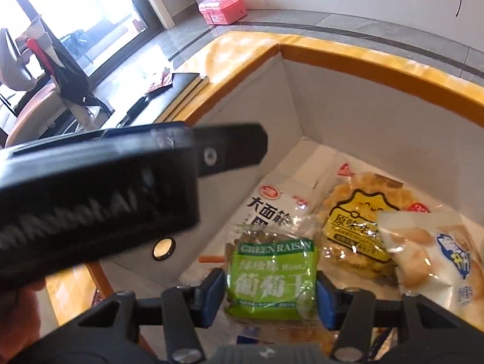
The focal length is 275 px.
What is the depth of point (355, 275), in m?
0.185
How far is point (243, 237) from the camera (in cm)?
14.5
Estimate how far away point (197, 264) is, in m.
0.248
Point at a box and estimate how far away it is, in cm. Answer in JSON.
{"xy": [345, 110], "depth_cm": 20.5}
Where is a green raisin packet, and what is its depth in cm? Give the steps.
Location: (271, 279)
Edges: (227, 271), (316, 275)
Size in pixels = sqrt((316 - 227)^2 + (275 - 271)^2) = 89 px
Real size: about 4.3 cm
Depth = focal length * real size / size in pixels = 275 * 4.3 / 89 = 13.3 cm
